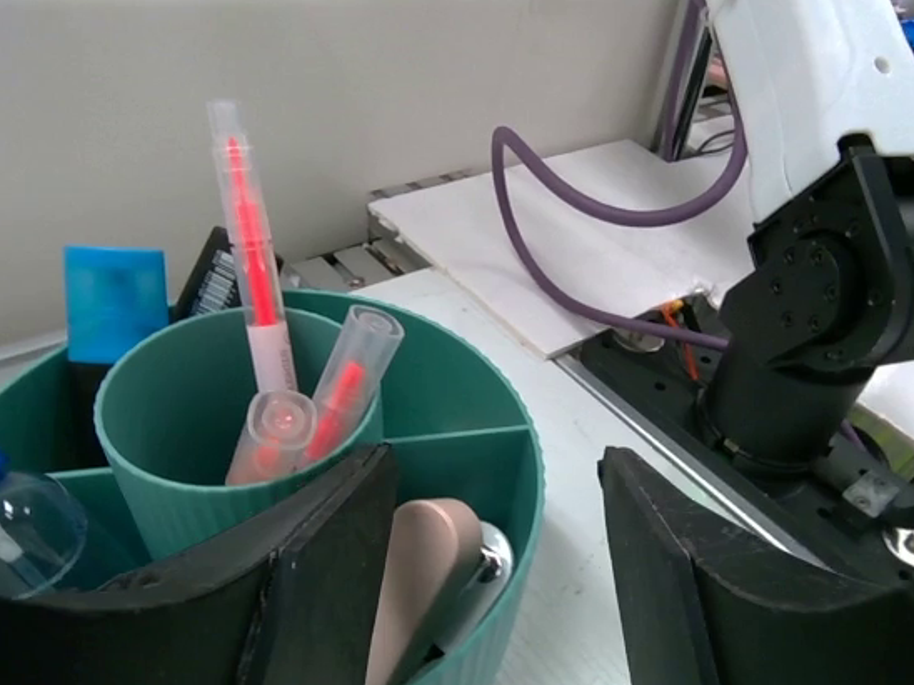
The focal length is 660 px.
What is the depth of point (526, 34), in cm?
45.8
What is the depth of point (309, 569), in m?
0.091
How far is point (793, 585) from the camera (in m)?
0.070
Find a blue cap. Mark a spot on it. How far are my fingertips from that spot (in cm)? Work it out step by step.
Where the fingertips would meet: at (497, 460), depth ≈ 14.9 cm
Blue cap: at (115, 287), depth ≈ 17.7 cm
Ahead = object depth − fingertip depth = 17.7 − 14.9 = 2.8 cm
Right of the fingertips ≈ -10.6 cm
Down from the fingertips ≈ -4.4 cm
Straight-line distance = √(ahead² + right² + down²) = √(2.8² + (-10.6)² + (-4.4)²) = 11.8 cm
